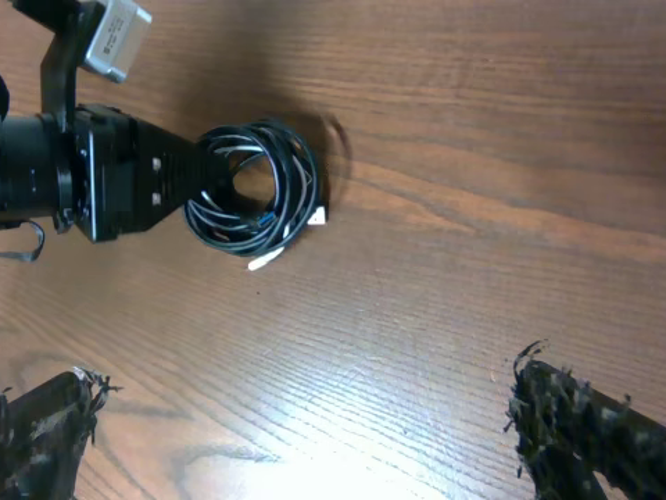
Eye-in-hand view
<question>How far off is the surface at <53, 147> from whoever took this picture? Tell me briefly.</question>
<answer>Along the camera's viewing axis, the surface at <53, 147> is 8.9 in out.</answer>
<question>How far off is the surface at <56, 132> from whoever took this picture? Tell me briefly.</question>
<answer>Along the camera's viewing axis, the surface at <56, 132> is 9.0 in out.</answer>
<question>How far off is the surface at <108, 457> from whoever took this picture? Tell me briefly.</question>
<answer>Along the camera's viewing axis, the surface at <108, 457> is 14.2 in out.</answer>
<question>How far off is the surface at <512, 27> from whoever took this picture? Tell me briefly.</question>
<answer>Along the camera's viewing axis, the surface at <512, 27> is 11.4 in out.</answer>
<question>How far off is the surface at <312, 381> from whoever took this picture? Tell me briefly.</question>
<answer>Along the camera's viewing axis, the surface at <312, 381> is 12.1 in out.</answer>
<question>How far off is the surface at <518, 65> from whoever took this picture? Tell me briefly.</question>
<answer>Along the camera's viewing axis, the surface at <518, 65> is 11.3 in out.</answer>
